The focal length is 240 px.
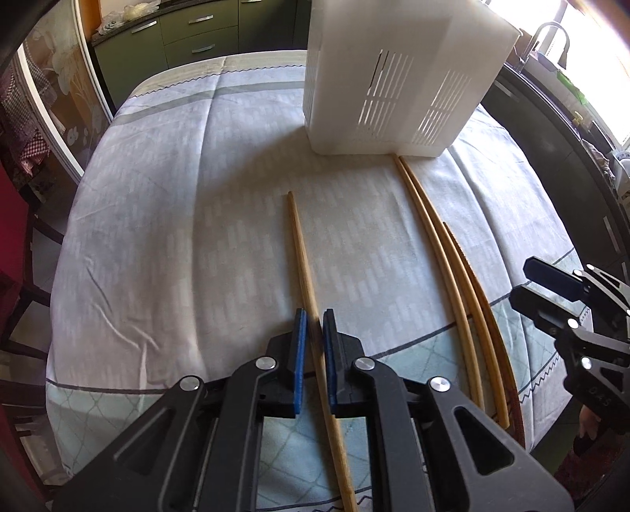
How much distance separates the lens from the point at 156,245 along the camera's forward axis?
0.13 meters

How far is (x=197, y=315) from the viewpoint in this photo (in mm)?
121

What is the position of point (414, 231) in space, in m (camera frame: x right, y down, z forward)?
(0.071, -0.019, 0.160)

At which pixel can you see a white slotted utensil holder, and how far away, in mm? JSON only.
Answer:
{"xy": [386, 79], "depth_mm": 115}

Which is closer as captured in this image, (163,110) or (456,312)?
(456,312)

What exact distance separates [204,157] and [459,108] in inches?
8.11

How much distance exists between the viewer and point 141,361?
105mm

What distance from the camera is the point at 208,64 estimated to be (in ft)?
0.82

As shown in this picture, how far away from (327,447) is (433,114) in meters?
0.23

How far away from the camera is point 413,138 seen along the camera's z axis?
0.17 m

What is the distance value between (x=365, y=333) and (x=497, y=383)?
11.1 cm

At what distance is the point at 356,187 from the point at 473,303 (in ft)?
0.39

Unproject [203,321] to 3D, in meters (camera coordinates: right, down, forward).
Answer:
(-0.060, 0.035, 0.120)

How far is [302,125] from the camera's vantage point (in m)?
0.19

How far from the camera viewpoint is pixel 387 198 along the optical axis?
0.552 ft

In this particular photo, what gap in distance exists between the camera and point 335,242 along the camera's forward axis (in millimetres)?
149

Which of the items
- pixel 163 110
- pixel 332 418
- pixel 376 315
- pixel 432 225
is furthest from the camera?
pixel 163 110

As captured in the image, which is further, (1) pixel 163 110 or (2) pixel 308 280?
(1) pixel 163 110
